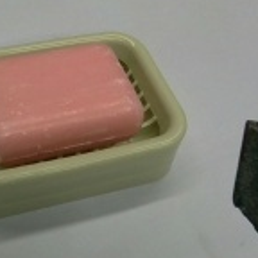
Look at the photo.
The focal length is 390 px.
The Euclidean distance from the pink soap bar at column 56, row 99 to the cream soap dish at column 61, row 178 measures 1.4 in.
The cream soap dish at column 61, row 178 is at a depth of 7.0 in.
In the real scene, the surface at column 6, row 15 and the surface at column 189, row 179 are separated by 6.7 in, point to point.
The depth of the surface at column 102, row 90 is 7.4 in.
